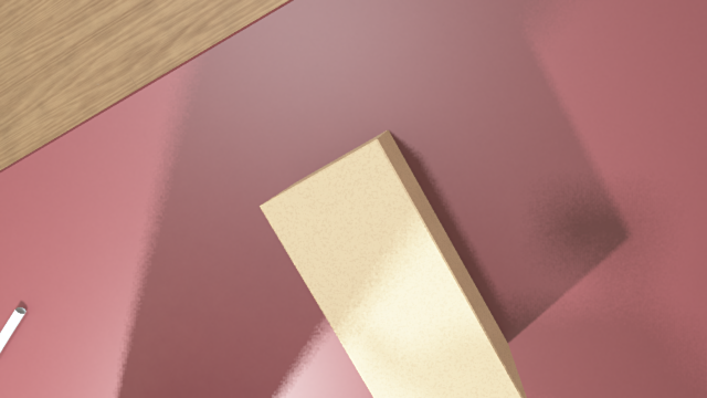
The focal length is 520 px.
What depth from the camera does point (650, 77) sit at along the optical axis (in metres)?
0.276

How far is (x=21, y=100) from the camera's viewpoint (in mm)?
1139

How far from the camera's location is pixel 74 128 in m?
0.326

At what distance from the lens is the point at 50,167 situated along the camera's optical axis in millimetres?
333

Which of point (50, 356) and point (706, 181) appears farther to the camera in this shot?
point (50, 356)

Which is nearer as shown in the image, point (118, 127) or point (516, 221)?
point (516, 221)

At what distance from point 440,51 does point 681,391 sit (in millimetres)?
245

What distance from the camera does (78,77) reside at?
43.76 inches

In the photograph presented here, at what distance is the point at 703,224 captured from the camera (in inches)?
11.28

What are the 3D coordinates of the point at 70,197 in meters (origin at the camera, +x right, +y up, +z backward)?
(-0.184, 0.001, -0.335)

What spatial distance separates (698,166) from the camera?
0.922 ft

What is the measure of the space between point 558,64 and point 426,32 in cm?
7.3

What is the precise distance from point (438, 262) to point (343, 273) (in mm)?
44

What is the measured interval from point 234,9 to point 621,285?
944mm

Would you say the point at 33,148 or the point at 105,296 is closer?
the point at 105,296

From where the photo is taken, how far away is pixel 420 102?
0.965 ft

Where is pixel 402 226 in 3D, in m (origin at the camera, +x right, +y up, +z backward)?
(0.022, -0.012, -0.234)

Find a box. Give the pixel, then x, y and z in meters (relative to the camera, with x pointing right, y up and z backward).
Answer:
(391, 280), at (0.018, -0.038, -0.240)
